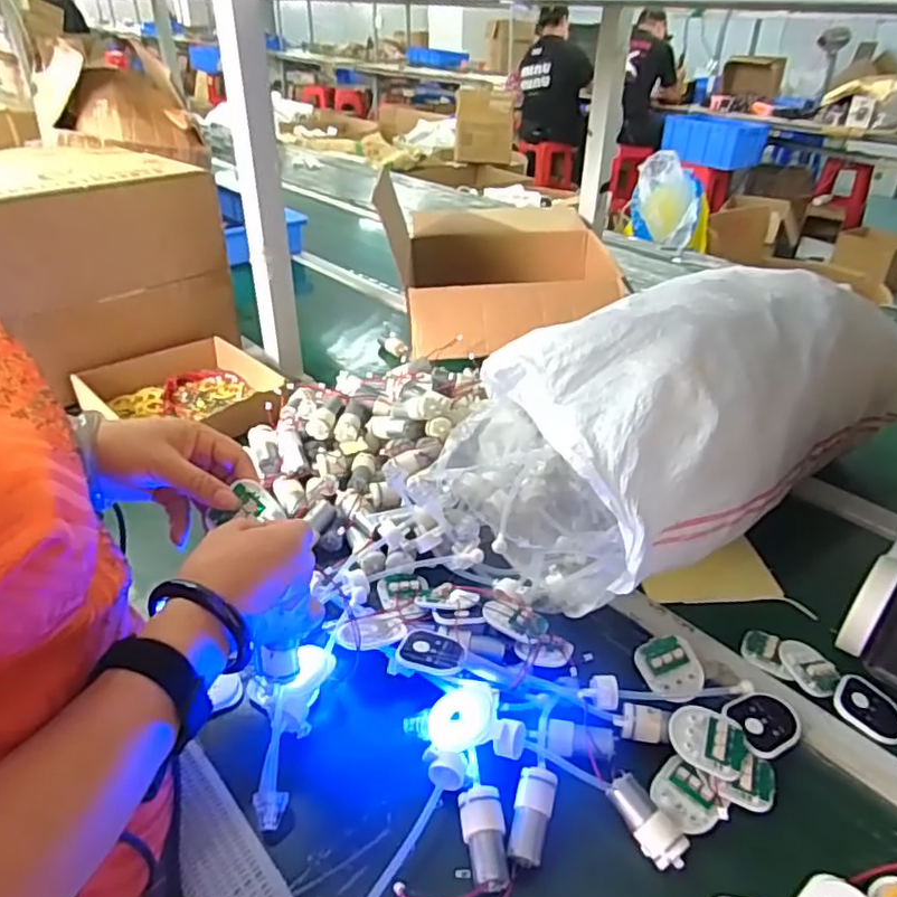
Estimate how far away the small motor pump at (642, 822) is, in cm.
46.8
